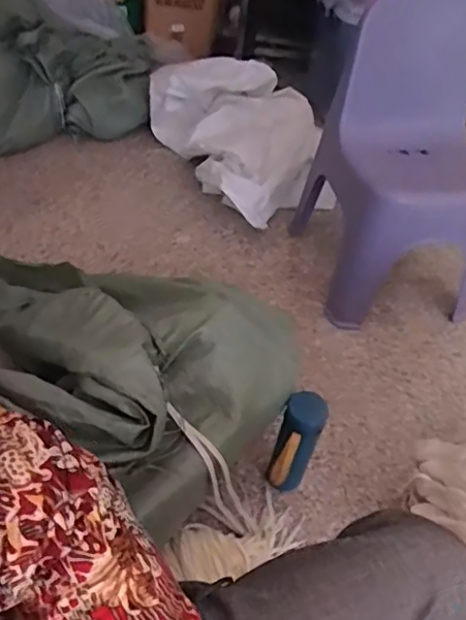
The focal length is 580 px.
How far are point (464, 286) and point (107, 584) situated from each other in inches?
44.44

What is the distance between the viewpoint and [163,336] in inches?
30.32

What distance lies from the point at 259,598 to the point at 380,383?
768 mm

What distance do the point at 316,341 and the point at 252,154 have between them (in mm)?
575

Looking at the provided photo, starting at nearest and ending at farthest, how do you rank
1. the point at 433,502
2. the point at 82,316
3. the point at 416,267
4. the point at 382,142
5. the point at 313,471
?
the point at 82,316, the point at 433,502, the point at 313,471, the point at 382,142, the point at 416,267

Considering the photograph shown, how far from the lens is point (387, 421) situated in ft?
3.582

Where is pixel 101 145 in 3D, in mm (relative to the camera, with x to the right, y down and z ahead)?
(-337, -419, 1518)

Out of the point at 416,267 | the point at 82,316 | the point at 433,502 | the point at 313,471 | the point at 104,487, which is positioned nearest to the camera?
the point at 104,487

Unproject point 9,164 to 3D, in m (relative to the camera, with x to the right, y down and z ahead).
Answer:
(-0.551, -0.358, 1.457)

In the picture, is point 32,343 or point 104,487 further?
point 32,343

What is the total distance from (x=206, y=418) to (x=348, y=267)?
58.1cm

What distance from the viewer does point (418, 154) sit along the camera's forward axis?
47.59 inches

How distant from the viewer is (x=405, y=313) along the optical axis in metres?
1.283

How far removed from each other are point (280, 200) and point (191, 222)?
22.6cm

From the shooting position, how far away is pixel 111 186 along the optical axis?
1.437m

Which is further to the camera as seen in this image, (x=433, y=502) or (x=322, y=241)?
(x=322, y=241)

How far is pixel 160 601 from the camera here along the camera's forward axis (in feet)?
0.950

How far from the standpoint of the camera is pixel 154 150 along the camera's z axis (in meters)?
1.516

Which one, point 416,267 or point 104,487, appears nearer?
point 104,487

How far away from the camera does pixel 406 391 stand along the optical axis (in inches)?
45.54

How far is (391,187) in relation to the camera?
1.240 m

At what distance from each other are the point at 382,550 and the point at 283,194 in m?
1.092

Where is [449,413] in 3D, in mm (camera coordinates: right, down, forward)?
(439, 209, 1164)
